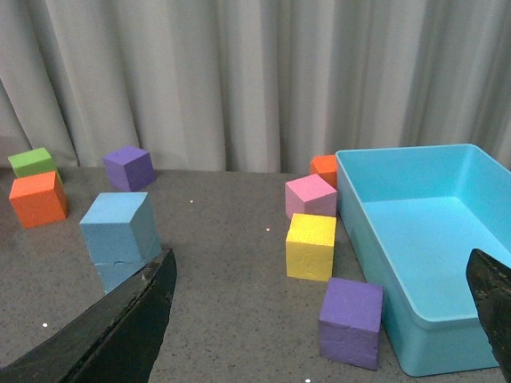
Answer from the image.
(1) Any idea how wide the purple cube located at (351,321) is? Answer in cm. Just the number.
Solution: 5.9
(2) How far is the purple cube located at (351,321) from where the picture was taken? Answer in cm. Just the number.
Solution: 34.0
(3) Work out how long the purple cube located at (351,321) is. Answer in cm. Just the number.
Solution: 8.3
